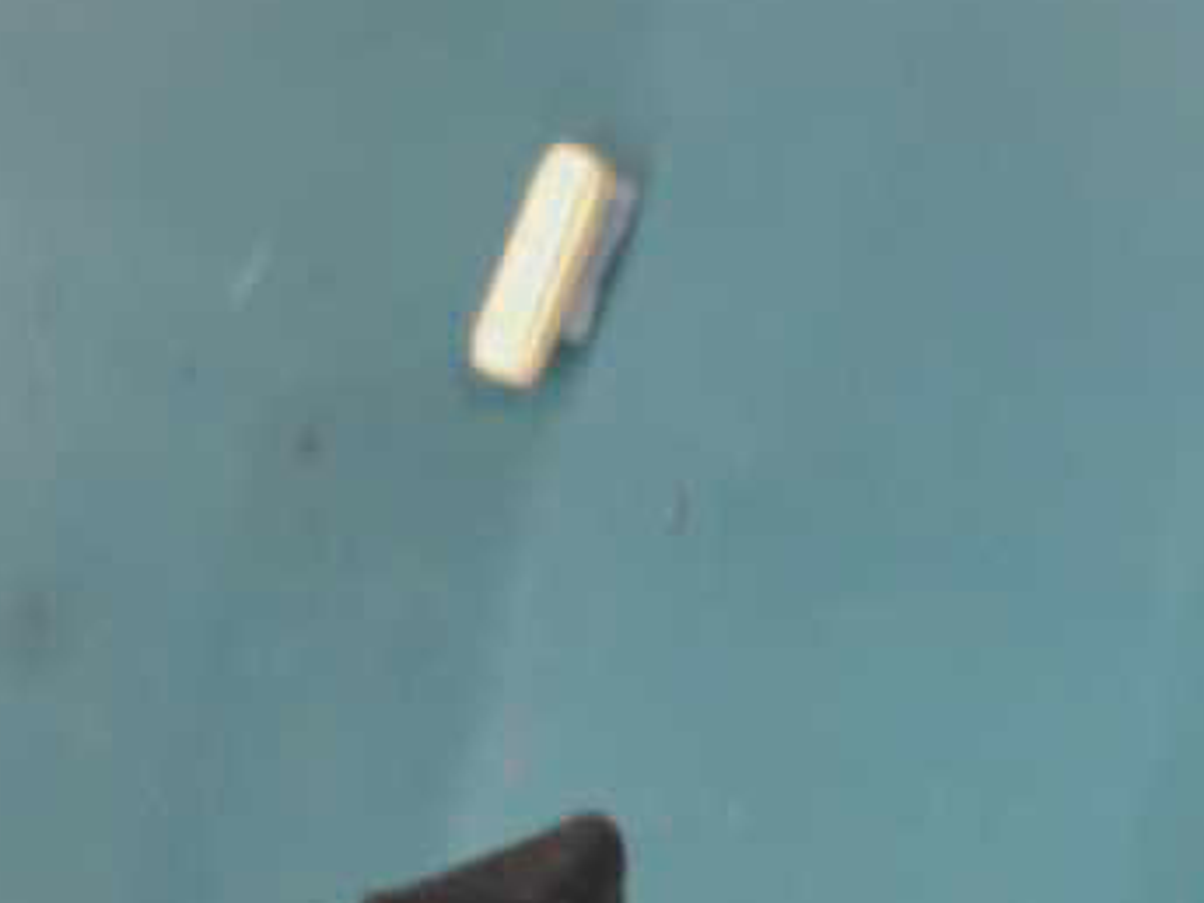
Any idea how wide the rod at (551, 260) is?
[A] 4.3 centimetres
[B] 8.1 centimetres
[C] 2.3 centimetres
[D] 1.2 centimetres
D

